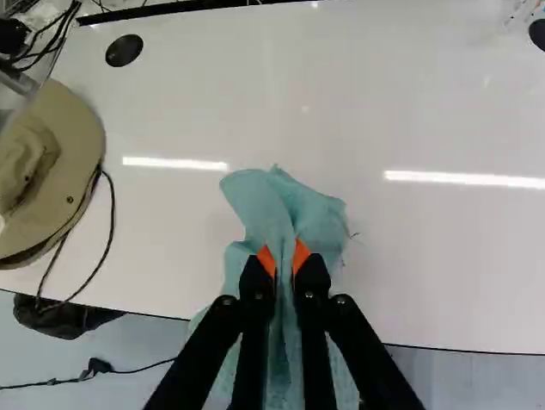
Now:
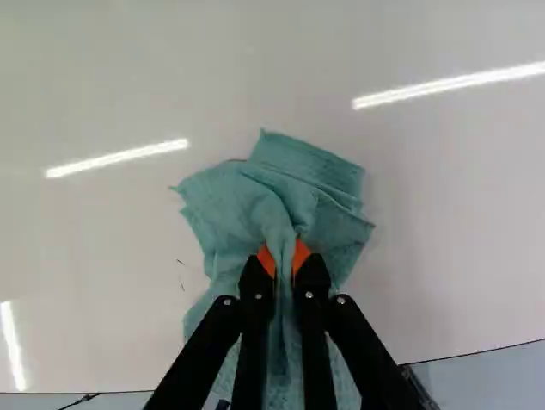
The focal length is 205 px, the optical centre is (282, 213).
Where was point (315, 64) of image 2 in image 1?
[436, 121]
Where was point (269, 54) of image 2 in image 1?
[405, 109]
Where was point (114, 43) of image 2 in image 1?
[299, 76]
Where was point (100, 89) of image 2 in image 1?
[281, 99]
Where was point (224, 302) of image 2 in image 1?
on the gripper
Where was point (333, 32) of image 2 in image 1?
[450, 106]
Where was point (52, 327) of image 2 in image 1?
[178, 252]
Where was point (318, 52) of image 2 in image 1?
[438, 115]
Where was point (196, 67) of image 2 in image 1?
[353, 104]
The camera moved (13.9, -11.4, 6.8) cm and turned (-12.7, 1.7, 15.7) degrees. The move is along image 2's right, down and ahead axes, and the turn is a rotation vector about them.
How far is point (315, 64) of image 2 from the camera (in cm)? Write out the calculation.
Match in image 1: (436, 121)
Lens distortion: small
Without the rotation = (436, 121) rotated by (12.7, -1.7, -15.7) degrees = (410, 17)
Shift in x = 410 - 315 = 95 px
Pixels from centre = 410 - 282 = 128 px
Depth = (focal length * move right - pixels from centre * move ahead) / shift = (205 * 13.9 - 128 * 6.8) / 95 = (2849.5 - 870.4) / 95 = 1979.1 / 95 = 20.8 cm
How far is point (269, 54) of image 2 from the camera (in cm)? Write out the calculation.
Match in image 1: (405, 109)
Lens distortion: small
Without the rotation = (405, 109) rotated by (12.7, -1.7, -15.7) degrees = (373, 10)
Shift in x = 373 - 269 = 104 px
Pixels from centre = 373 - 282 = 91 px
Depth = (focal length * move right - pixels from centre * move ahead) / shift = (205 * 13.9 - 91 * 6.8) / 104 = (2849.5 - 618.8) / 104 = 2230.7 / 104 = 21.4 cm
